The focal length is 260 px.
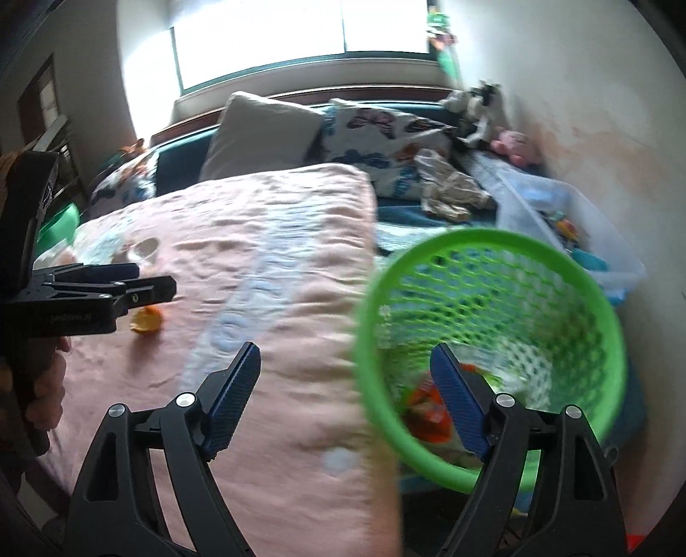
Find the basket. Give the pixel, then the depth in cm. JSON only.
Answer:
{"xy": [493, 274], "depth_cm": 29.2}

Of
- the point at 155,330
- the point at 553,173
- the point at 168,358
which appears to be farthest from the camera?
the point at 553,173

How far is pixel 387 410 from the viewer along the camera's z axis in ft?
0.510

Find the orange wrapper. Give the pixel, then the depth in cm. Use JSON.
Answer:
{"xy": [429, 403], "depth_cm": 26.8}

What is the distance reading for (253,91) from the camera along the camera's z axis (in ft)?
4.815

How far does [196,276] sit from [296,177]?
30.0 cm

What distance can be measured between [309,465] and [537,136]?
122.1 cm

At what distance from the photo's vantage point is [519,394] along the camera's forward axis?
0.822 feet

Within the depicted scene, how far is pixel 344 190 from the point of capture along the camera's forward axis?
1.457 ft

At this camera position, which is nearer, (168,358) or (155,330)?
(168,358)

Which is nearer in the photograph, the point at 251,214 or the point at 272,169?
the point at 251,214

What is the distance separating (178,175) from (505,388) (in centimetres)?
156.9

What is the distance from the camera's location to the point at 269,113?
993 mm

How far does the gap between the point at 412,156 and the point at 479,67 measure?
2.371 ft

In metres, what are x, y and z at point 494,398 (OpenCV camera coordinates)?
(0.049, 0.040, 0.070)

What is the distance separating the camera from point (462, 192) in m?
0.898

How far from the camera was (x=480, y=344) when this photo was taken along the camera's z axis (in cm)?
35.4

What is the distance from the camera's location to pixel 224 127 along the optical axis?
1019mm

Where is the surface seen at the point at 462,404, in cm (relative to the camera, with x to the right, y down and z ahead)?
(4.2, 4.6, 8.0)

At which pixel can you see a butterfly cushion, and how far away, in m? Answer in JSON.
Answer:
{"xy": [382, 137], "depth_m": 1.024}

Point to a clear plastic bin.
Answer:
(574,217)
